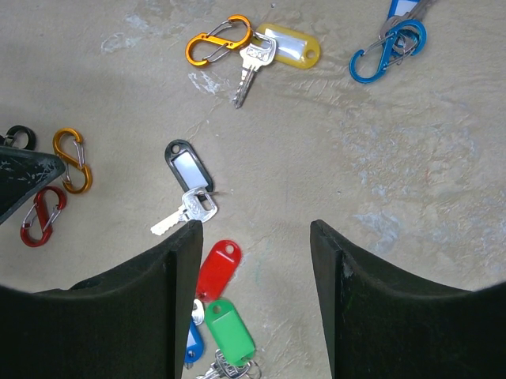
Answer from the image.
Figure out whether the green tag at (231, 335) lies left or right of the hand.
1. left 2. right

1

Figure out whether the blue clip at (412, 25) lies left or right of the hand.
1. right 2. left

1

Figure out whether the red S-clip at (46, 220) lies left or right of the hand.
1. right 2. left

2

Figure out whether the orange clip at (77, 163) lies left or right of the hand.
1. right 2. left

2

